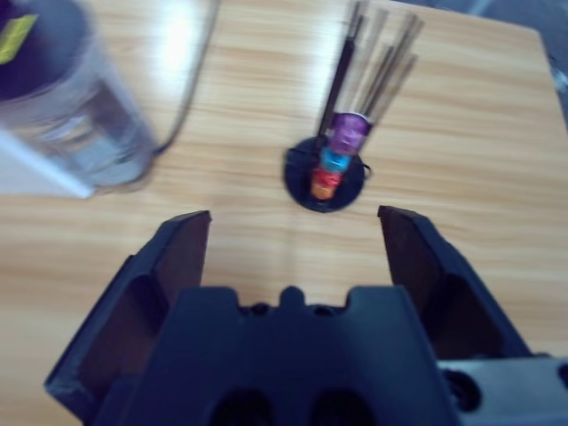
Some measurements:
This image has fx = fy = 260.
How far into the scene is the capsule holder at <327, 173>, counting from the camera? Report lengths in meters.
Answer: 0.269
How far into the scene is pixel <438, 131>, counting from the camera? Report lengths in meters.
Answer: 0.388
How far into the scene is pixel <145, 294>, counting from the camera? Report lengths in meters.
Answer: 0.077
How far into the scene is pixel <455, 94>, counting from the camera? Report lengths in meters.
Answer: 0.412
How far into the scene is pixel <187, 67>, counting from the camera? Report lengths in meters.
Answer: 0.386
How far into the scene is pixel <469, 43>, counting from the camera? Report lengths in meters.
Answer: 0.448
